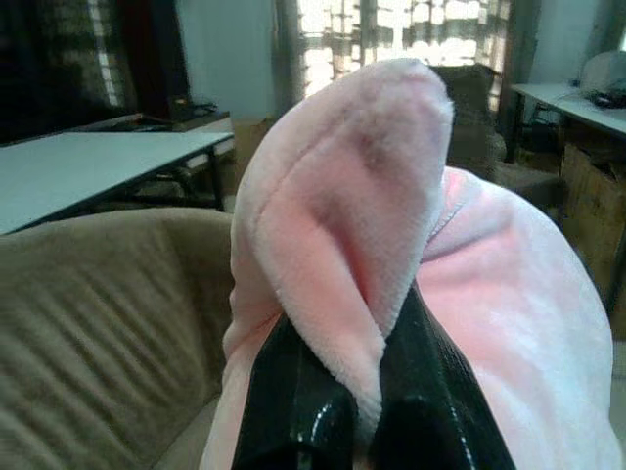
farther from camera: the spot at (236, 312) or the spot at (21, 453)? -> The spot at (21, 453) is further away.
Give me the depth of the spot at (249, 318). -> 11.4 centimetres.
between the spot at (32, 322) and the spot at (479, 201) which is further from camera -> The spot at (32, 322) is the more distant one.
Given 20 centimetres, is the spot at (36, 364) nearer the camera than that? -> no
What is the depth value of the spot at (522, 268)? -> 12.3 centimetres, roughly.
